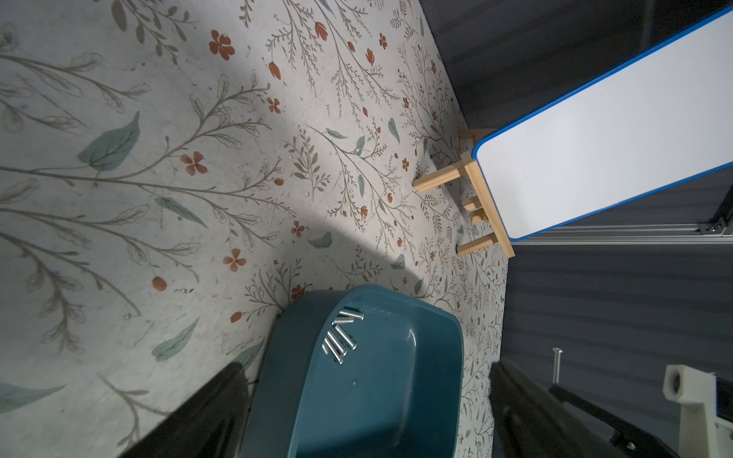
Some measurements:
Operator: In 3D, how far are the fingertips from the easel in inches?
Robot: 11.4 inches.
